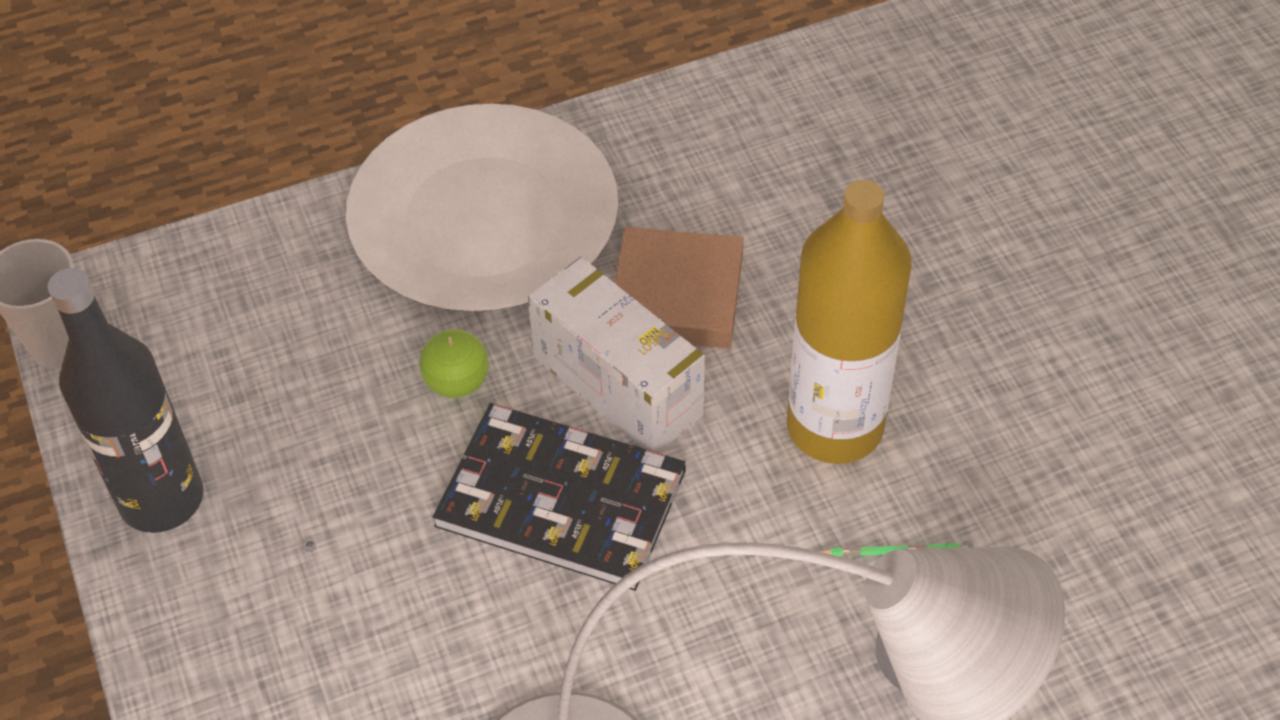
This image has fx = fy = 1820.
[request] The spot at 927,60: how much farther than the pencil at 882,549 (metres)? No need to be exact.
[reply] 0.4 m
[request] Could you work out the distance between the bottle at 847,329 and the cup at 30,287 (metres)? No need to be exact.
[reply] 0.8 m
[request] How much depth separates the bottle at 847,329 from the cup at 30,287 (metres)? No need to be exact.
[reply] 0.2 m
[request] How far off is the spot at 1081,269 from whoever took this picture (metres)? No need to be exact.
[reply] 1.7 m
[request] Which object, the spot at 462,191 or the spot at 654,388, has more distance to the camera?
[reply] the spot at 462,191
